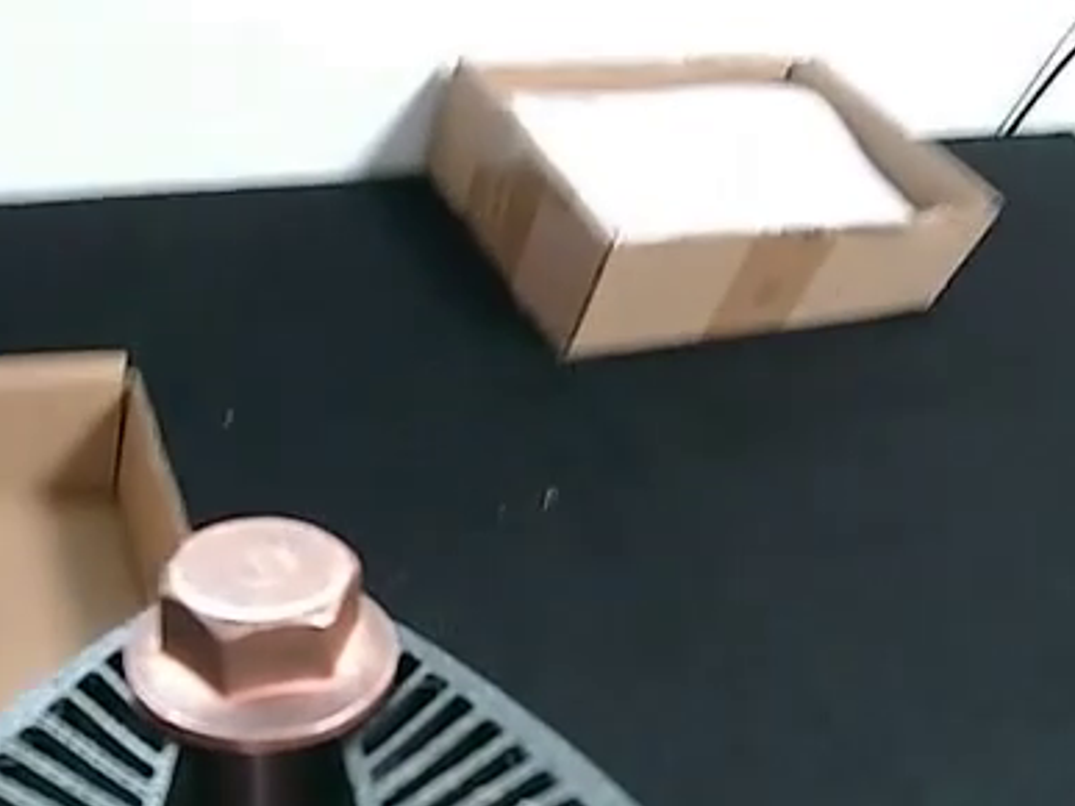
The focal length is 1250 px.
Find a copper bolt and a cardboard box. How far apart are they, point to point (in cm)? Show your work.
Copper bolt: at (262, 657), depth ≈ 10.5 cm
Cardboard box: at (601, 290), depth ≈ 45.8 cm
Offset across the image ≈ 10.6 cm
Depth offset = 45.8 − 10.5 = 35.3 cm
Straight-line distance = √(offset across the image² + depth offset²) = √(10.6² + 35.3²) = 36.9 cm
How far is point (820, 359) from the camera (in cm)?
51.1
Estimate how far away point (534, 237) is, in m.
0.49
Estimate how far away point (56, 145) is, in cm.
47.5
